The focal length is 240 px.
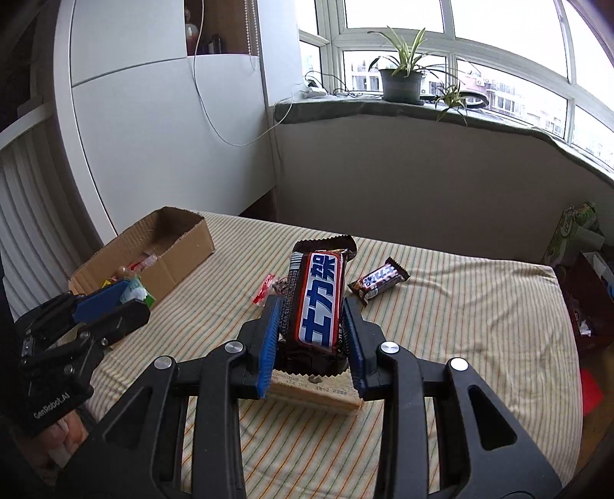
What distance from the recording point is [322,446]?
0.147 m

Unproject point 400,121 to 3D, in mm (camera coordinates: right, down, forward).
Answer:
(265, -346, 579)

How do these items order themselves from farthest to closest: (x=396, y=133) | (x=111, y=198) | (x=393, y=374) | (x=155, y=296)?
(x=396, y=133)
(x=111, y=198)
(x=155, y=296)
(x=393, y=374)

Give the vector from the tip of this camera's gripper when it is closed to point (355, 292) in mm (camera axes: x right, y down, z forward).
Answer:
(58, 25, 154)

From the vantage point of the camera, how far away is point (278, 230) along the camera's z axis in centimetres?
41.3

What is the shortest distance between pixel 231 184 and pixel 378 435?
0.713 metres

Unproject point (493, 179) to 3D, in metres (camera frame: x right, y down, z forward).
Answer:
(0.557, -0.188, 0.530)

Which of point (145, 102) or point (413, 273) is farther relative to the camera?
point (145, 102)

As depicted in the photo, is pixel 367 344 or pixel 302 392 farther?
pixel 302 392

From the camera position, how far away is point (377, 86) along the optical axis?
114.0 centimetres

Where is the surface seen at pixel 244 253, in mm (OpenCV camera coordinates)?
(-102, 17, 371)

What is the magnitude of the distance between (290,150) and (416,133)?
435mm

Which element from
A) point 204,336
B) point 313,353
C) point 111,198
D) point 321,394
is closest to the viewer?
point 313,353

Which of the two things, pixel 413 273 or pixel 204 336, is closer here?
pixel 204 336

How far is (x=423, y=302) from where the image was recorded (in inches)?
10.41

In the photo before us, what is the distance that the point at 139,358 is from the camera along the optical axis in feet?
0.707

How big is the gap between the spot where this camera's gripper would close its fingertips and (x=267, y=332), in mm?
48

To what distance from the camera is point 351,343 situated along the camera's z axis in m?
0.082

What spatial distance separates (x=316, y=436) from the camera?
0.156 m

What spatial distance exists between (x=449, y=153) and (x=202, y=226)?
65.5cm

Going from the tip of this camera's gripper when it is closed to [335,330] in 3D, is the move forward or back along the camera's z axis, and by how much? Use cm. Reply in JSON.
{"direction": "back", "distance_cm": 3.8}

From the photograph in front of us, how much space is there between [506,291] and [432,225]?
0.496 m

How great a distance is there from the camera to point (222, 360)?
0.068 m

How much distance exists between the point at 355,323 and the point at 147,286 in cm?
30.0

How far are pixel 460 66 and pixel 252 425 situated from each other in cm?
162.6

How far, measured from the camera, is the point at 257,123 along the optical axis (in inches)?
28.43

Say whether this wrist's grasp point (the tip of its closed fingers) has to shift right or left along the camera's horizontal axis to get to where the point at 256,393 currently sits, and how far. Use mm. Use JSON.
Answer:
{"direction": "left", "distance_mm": 17}
